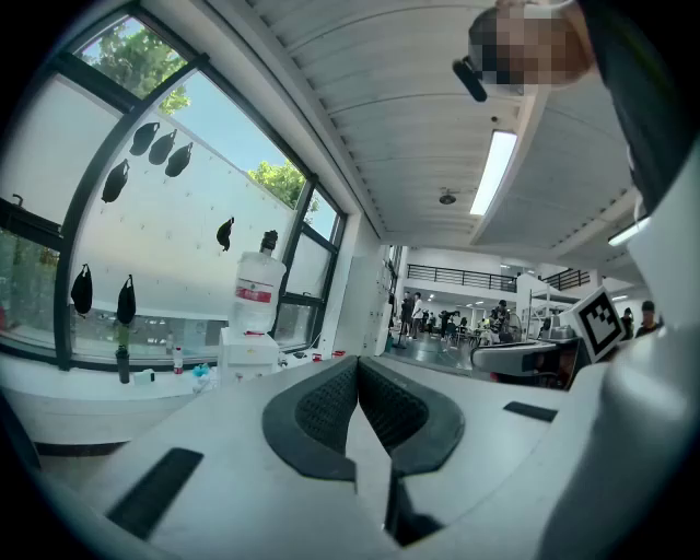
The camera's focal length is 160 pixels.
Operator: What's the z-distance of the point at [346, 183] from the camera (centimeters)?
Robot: Roughly 199.8cm.
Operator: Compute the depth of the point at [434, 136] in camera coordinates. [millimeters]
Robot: Roughly 1220mm.
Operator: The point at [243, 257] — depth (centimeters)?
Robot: Roughly 79.4cm.
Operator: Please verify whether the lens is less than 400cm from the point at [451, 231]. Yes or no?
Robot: Yes.
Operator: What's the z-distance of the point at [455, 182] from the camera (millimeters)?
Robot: Roughly 1717mm.
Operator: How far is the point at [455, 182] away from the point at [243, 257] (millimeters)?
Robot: Roughly 2366mm.
